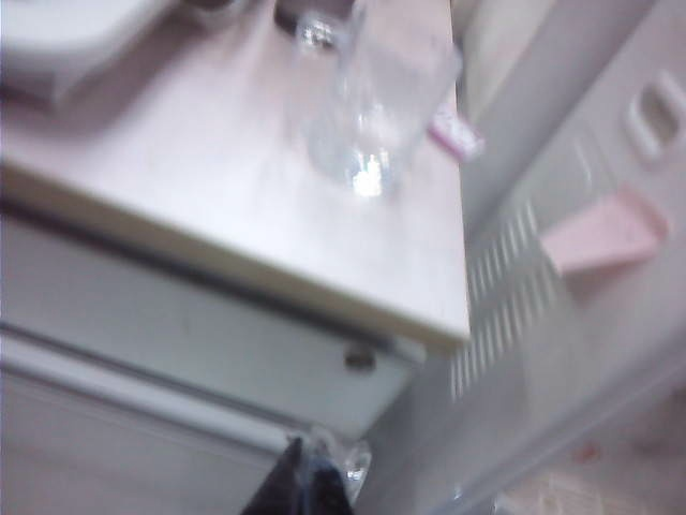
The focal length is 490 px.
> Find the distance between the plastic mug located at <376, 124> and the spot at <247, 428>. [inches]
They're about 11.0 in apart.
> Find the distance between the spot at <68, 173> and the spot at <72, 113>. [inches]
They're about 2.1 in apart.
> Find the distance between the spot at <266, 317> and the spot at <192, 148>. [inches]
They're about 4.9 in apart.
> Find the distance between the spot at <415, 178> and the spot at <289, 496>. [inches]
They're about 13.4 in apart.
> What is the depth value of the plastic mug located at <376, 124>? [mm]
The camera is 335 mm from the plastic mug located at <376, 124>.
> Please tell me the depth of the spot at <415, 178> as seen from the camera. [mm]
Maybe 397 mm.
